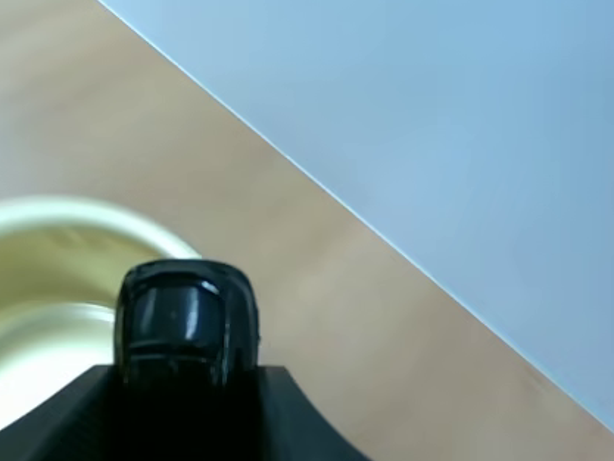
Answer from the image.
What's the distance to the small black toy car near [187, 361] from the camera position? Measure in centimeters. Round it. 10
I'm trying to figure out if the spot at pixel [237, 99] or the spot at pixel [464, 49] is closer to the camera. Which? spot at pixel [464, 49]
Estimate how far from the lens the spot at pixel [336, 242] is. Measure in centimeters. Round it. 36
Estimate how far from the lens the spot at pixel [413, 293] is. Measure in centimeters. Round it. 35
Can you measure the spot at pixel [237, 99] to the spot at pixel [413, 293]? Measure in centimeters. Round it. 17
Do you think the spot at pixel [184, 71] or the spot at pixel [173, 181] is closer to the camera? spot at pixel [173, 181]
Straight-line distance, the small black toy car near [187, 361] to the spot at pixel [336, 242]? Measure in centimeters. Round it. 26
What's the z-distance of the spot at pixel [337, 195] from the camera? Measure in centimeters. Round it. 37
